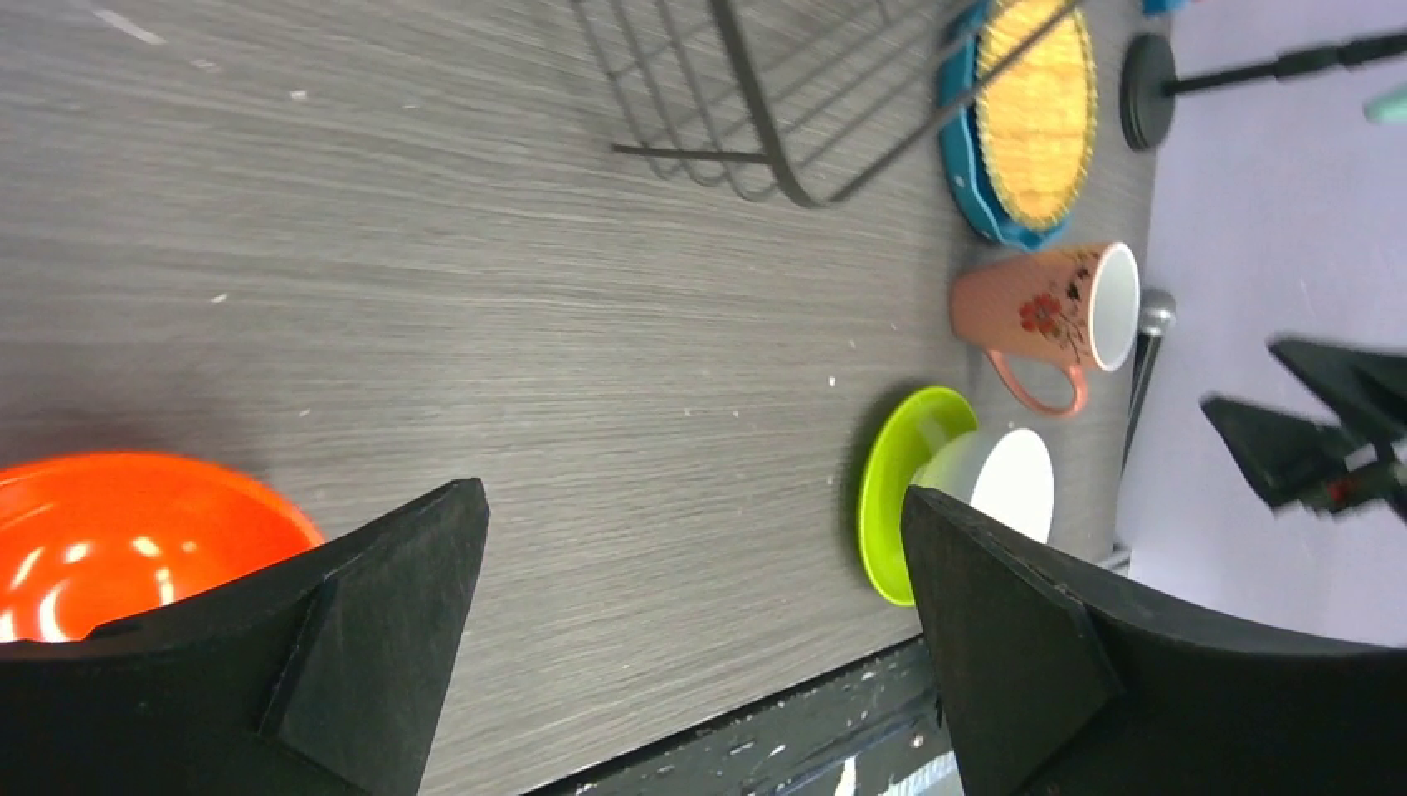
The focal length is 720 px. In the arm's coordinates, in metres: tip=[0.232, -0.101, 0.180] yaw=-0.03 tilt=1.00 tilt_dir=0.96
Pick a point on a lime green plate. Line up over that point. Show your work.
Lime green plate: at (929, 418)
Spot straight below the gripper: (409, 418)
Error right in the image: about 0.349 m
Error up in the image: about -0.025 m
Image right, in the arm's axes = (cos(yaw), sin(yaw)) = (cos(-0.03), sin(-0.03)) = (1.000, -0.030)
Image up, in the arm's axes = (-sin(yaw), cos(yaw)) = (0.030, 1.000)
Move = error right * image right + error up * image up = 0.349 * (1.000, -0.030) + (-0.025) * (0.030, 1.000) = (0.348, -0.035) m
Goal = tip + move = (0.232, -0.101) + (0.348, -0.035) = (0.580, -0.136) m
Length of the move = sqrt(0.348^2 + (-0.035)^2) = 0.350 m
Already lined up (within 0.02 m)? 0.350 >= 0.02, so no
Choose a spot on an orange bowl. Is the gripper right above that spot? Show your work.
Orange bowl: at (133, 529)
Spot straight below the gripper: (409, 418)
Error right in the image: about -0.086 m
Error up in the image: about -0.025 m
Image right, in the arm's axes = (cos(yaw), sin(yaw)) = (cos(-0.03), sin(-0.03)) = (1.000, -0.030)
Image up, in the arm's axes = (-sin(yaw), cos(yaw)) = (0.030, 1.000)
Move = error right * image right + error up * image up = -0.086 * (1.000, -0.030) + (-0.025) * (0.030, 1.000) = (-0.087, -0.022) m
Goal = tip + move = (0.232, -0.101) + (-0.087, -0.022) = (0.145, -0.123) m
Length of the move = sqrt((-0.087)^2 + (-0.022)^2) = 0.090 m
Lined up (within 0.02 m)? 0.090 >= 0.02, so no
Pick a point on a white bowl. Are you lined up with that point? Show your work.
White bowl: at (989, 468)
Spot straight below the gripper: (409, 418)
Error right in the image: about 0.326 m
Error up in the image: about -0.048 m
Image right, in the arm's axes = (cos(yaw), sin(yaw)) = (cos(-0.03), sin(-0.03)) = (1.000, -0.030)
Image up, in the arm's axes = (-sin(yaw), cos(yaw)) = (0.030, 1.000)
Move = error right * image right + error up * image up = 0.326 * (1.000, -0.030) + (-0.048) * (0.030, 1.000) = (0.325, -0.058) m
Goal = tip + move = (0.232, -0.101) + (0.325, -0.058) = (0.557, -0.159) m
Length of the move = sqrt(0.325^2 + (-0.058)^2) = 0.330 m
Lined up (within 0.02 m)? 0.330 >= 0.02, so no
